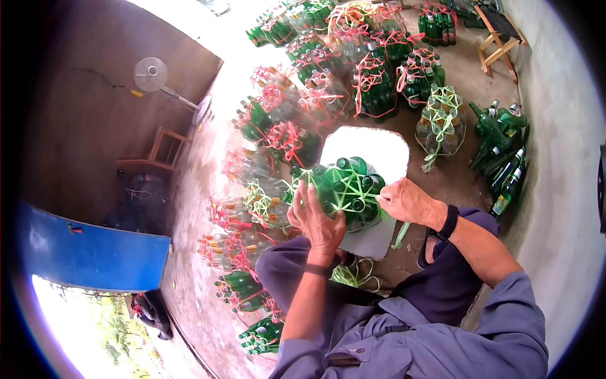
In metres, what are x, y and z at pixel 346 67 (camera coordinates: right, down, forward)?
(0.190, -0.756, 1.025)

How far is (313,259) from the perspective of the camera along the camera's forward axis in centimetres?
42.9

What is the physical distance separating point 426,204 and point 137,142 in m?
2.56

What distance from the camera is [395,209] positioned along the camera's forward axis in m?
0.34

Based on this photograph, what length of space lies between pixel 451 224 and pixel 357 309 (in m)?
0.32

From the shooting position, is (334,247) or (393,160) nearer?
(334,247)

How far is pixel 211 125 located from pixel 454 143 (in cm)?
204.3

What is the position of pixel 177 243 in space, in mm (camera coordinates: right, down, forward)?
(-1510, 588, 1666)

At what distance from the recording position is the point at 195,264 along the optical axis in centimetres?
141.5

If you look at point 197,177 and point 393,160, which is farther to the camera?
point 197,177

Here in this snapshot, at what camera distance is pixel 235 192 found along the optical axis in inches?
52.57

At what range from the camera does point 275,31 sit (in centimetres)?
134.9

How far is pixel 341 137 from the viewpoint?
730 mm

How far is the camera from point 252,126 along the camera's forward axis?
1.09 metres

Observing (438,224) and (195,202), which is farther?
(195,202)

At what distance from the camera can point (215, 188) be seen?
4.842 feet

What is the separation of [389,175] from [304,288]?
17.84 inches

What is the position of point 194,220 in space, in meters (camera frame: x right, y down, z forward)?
(-1.121, 0.282, 1.524)

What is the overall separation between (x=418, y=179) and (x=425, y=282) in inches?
20.16

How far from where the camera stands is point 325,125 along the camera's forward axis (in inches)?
37.17

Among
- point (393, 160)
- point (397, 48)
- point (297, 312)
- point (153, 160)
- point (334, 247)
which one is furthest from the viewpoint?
point (153, 160)

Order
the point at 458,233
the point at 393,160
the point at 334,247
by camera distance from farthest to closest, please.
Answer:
the point at 393,160, the point at 334,247, the point at 458,233

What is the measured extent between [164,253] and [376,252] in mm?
2293
